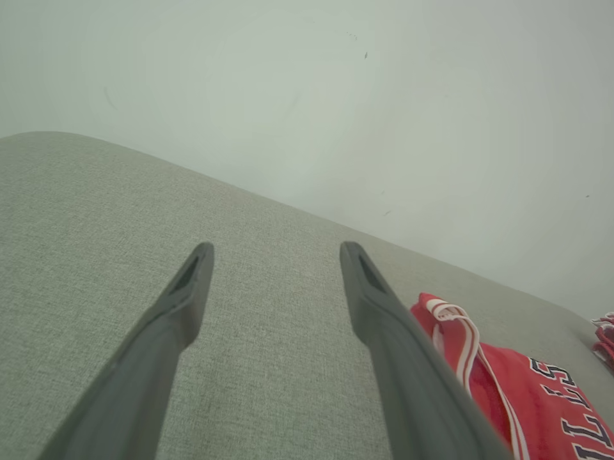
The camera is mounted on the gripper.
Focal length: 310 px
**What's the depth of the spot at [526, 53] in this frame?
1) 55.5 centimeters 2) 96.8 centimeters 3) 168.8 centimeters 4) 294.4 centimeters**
1

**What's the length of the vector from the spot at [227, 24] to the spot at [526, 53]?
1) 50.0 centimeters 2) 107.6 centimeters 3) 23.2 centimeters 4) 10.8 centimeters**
1

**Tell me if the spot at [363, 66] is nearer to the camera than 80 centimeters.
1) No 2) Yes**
2

